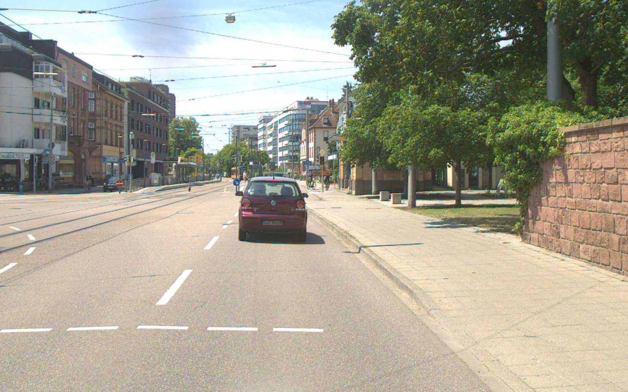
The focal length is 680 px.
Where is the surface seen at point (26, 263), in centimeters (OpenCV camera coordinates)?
(-524, 118, 1231)

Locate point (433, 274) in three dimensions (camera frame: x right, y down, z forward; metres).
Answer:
(1.73, 1.09, 10.08)

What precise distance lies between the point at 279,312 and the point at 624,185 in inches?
204

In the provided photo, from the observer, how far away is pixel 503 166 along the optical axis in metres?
13.2

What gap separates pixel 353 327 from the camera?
23.0ft

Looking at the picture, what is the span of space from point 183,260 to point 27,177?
188ft

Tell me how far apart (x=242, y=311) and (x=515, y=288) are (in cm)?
355

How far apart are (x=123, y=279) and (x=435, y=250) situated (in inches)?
226

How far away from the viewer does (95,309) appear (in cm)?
783

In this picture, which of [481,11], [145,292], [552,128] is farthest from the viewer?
[481,11]

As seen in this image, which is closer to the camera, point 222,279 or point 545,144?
point 222,279

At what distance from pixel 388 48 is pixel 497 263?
850 centimetres

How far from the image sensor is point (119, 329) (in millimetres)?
6703

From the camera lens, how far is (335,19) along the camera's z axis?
59.7 ft

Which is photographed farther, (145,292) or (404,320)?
(145,292)

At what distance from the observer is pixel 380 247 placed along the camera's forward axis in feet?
45.2

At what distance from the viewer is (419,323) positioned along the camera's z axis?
7316 millimetres

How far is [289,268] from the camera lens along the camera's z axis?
11.5 m

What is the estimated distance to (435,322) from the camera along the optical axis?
292 inches

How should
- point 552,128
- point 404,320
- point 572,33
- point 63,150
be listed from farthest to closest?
point 63,150
point 572,33
point 552,128
point 404,320

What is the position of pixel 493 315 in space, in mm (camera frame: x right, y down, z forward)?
(1932, 1231, 7492)

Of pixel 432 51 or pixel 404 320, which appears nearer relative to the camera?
pixel 404 320

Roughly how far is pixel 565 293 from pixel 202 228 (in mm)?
13148
